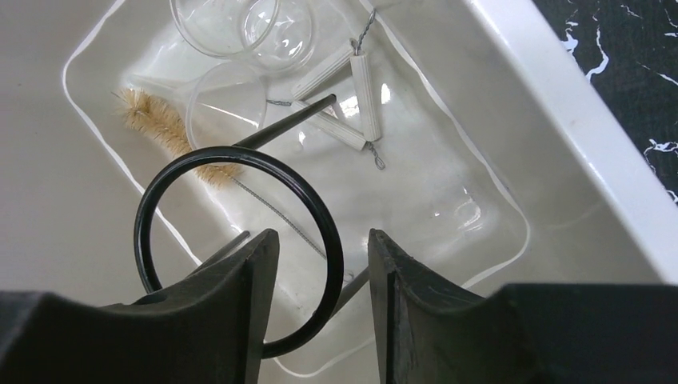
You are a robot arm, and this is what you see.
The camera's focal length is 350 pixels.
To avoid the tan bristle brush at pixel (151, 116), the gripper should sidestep right.
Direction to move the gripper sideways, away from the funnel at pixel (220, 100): right.
